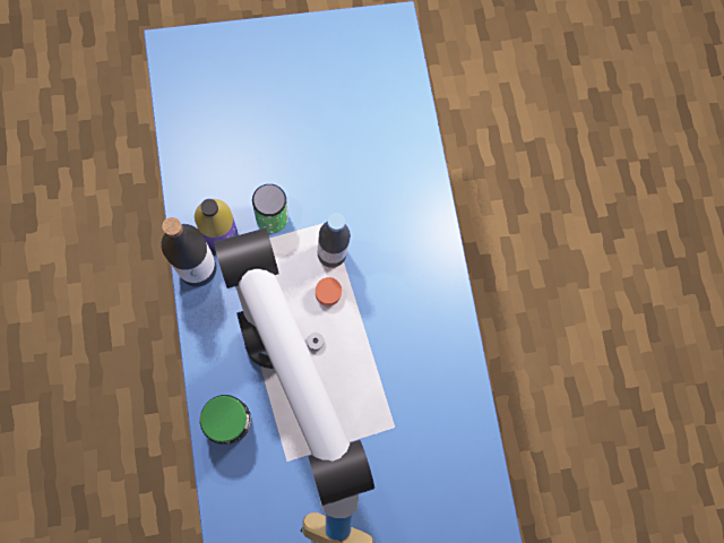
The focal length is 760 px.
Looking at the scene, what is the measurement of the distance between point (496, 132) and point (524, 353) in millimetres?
775

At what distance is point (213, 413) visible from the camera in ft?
4.46

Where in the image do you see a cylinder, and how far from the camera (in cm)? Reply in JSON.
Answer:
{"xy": [328, 291], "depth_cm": 149.3}

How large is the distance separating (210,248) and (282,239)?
14.4cm

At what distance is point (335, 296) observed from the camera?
149.1 centimetres

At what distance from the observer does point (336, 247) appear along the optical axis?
4.569 feet

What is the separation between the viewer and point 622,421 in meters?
2.45

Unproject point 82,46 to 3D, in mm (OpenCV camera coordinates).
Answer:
(-965, -774, 2606)

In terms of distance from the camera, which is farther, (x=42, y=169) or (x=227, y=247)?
(x=42, y=169)

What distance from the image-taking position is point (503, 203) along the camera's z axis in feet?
8.50

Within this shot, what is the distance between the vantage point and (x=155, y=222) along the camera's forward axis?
2487mm

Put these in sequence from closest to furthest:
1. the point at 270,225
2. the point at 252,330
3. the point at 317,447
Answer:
the point at 317,447, the point at 252,330, the point at 270,225

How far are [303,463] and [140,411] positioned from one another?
3.518ft

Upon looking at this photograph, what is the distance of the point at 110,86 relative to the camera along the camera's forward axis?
8.469 ft

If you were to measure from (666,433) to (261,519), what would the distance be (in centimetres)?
156.8

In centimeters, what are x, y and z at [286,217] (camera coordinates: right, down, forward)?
(-15.0, -10.7, 151.2)

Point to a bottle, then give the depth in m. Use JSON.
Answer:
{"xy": [333, 241], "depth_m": 1.377}

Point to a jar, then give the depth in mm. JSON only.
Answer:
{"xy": [225, 420], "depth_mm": 1357}

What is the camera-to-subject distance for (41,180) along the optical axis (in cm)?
249.0

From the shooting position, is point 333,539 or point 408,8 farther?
point 408,8
